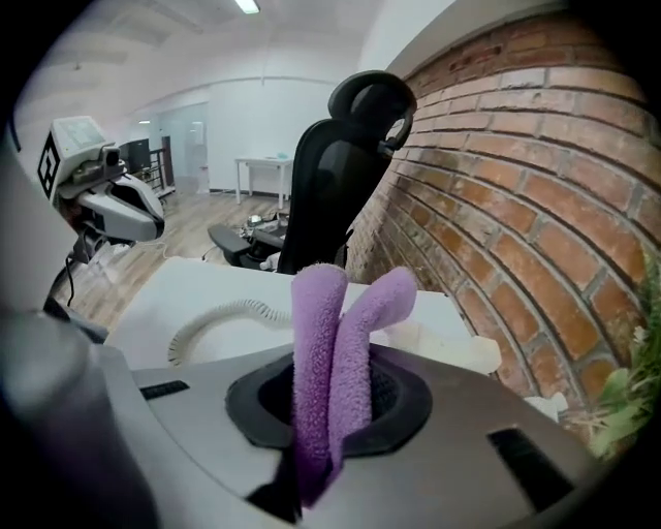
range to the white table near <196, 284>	20 cm
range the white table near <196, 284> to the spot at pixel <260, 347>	15 cm
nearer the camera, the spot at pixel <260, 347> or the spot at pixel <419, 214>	the spot at pixel <260, 347>
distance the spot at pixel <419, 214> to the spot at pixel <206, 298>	57 cm
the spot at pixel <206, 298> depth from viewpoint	19 cm
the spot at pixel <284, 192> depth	245 cm
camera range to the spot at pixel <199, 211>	199 cm
